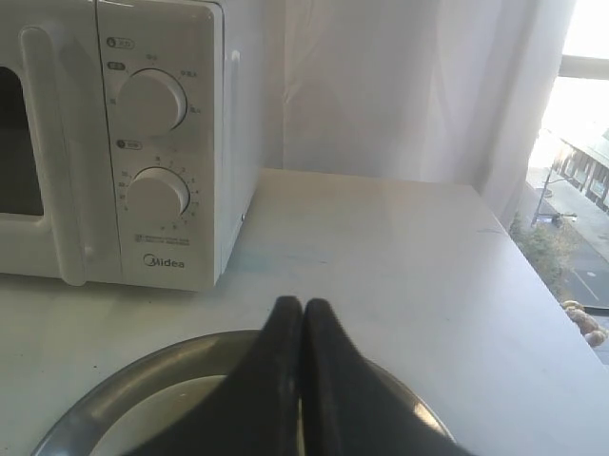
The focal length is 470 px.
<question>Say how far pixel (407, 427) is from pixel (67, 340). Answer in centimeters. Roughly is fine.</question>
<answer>40 cm</answer>
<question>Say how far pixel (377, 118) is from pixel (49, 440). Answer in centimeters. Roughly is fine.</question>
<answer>67 cm</answer>
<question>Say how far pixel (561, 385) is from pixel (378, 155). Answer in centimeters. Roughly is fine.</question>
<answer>52 cm</answer>
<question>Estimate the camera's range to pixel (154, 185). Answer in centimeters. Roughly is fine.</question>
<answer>37 cm</answer>
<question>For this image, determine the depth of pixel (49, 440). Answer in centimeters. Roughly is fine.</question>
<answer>29 cm</answer>
